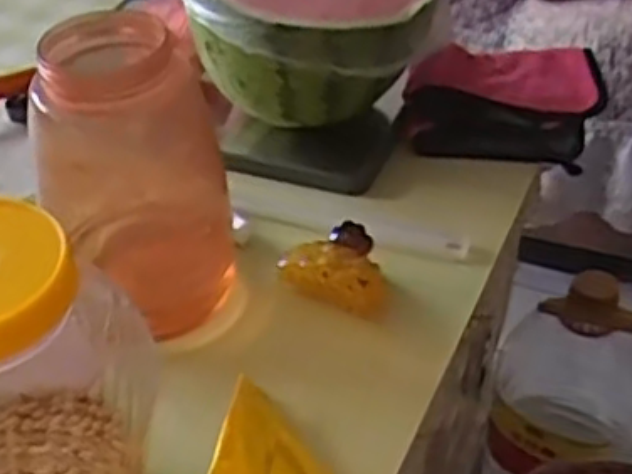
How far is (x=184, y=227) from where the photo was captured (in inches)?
23.02

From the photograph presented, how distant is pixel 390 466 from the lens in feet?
1.803

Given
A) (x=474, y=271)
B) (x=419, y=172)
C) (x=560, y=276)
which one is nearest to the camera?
(x=474, y=271)

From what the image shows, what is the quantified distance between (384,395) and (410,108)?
297mm

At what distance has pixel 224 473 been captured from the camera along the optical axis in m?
0.523

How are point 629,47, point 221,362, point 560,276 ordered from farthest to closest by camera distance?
point 560,276
point 629,47
point 221,362

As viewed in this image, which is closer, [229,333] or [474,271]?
[229,333]

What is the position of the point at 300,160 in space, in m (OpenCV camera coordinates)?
(-0.014, -0.061, 0.769)

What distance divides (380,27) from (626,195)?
639 mm

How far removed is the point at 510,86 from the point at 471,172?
0.399 ft

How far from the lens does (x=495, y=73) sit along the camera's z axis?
87.3 centimetres

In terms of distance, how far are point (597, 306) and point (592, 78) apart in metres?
0.207

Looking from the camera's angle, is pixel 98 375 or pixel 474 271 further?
pixel 474 271

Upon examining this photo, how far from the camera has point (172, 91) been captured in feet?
1.770

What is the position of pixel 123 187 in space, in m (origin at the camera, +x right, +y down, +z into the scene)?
(-0.112, -0.029, 0.546)

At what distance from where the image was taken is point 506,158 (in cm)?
79.4

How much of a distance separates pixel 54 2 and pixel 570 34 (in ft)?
2.015

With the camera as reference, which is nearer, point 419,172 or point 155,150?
point 155,150

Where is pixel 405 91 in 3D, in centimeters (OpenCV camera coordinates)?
(7.4, -12.1, 80.4)

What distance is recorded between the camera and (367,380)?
592 mm

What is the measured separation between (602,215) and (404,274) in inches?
26.05

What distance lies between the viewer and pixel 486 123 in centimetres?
79.0

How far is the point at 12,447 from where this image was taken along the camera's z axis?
1.644ft
